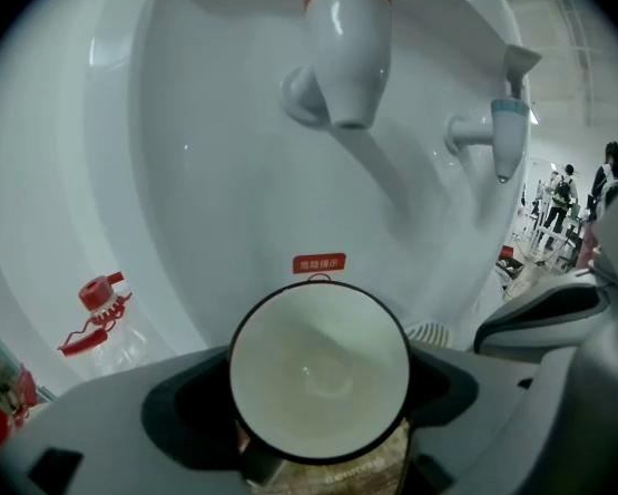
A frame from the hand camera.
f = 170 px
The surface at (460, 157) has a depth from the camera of 9.1 cm.
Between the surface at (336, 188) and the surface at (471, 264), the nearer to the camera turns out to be the surface at (336, 188).
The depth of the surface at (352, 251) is 9.8 cm.
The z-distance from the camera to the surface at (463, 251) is 12.9 cm.
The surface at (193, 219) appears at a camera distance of 7.7 cm.
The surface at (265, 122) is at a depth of 6.6 cm.
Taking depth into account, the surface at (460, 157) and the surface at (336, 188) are 10.5 cm apart.
